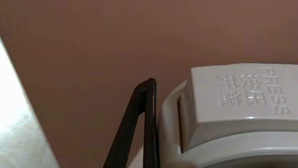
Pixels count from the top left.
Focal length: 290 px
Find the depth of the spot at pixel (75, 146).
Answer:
637 millimeters, roughly.
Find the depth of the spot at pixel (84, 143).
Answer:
625 millimeters, roughly.
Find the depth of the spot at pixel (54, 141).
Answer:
628 millimeters, roughly.
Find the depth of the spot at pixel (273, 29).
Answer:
421 millimeters, roughly.
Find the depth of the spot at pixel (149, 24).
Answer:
422 millimeters, roughly.
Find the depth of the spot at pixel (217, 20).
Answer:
413 millimeters, roughly.
